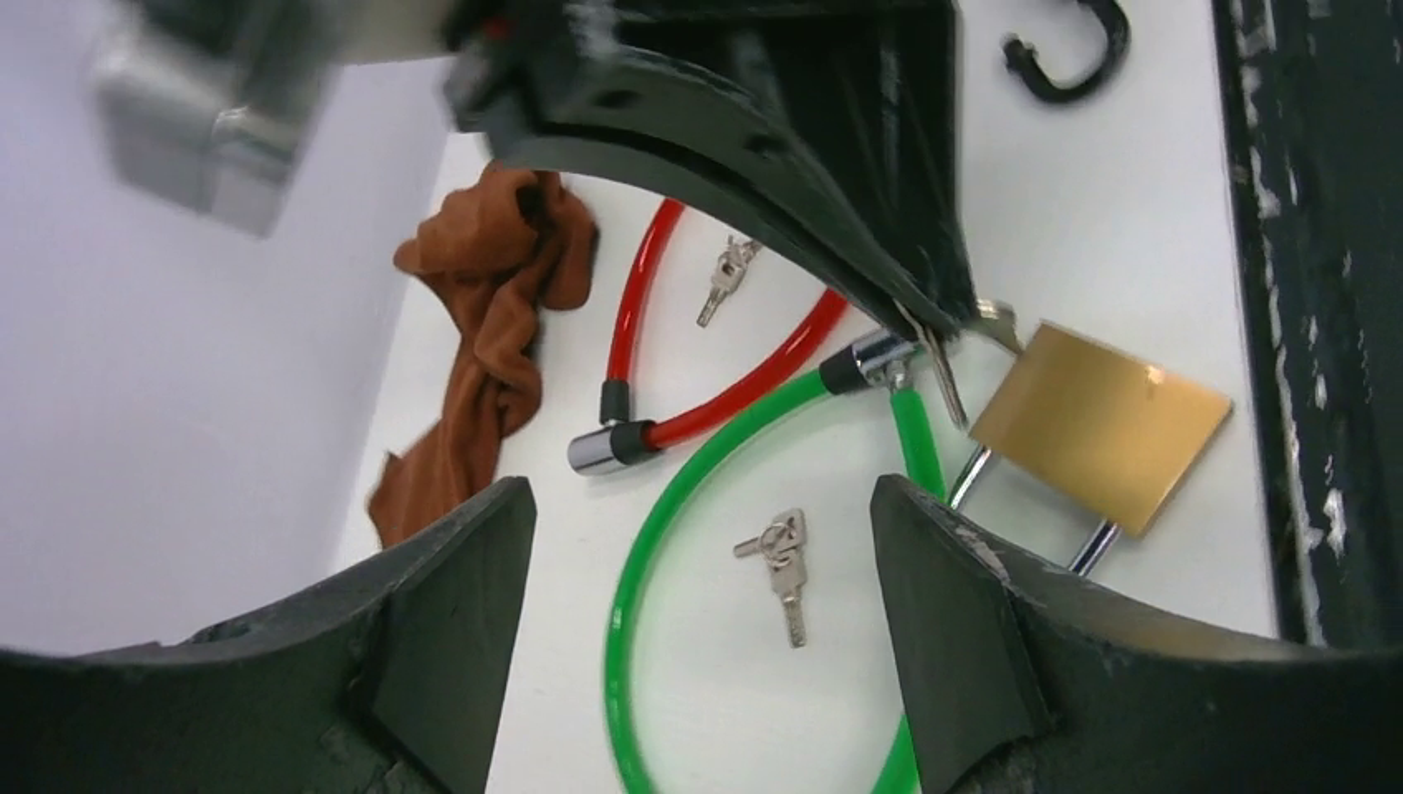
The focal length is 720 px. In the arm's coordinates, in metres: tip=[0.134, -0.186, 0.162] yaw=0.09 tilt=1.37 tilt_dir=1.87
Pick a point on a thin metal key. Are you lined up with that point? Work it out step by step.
Thin metal key: at (733, 263)
Spot straight below the gripper: (1017, 573)
Gap right in the picture: about -0.122 m
Gap up in the picture: about 0.182 m
Picture right, in the arm's axes = (cos(yaw), sin(yaw)) = (cos(0.09), sin(0.09)) = (0.996, 0.090)
Picture up, in the arm's axes = (-sin(yaw), cos(yaw)) = (-0.090, 0.996)
Move = gap right * picture right + gap up * picture up = -0.122 * (0.996, 0.090) + 0.182 * (-0.090, 0.996) = (-0.138, 0.170) m
Goal = tip + move = (0.134, -0.186) + (-0.138, 0.170) = (-0.004, -0.016) m
Length of the move = sqrt((-0.138)^2 + 0.170^2) = 0.219 m
Lined up (within 0.02 m)? 0.219 >= 0.02, so no
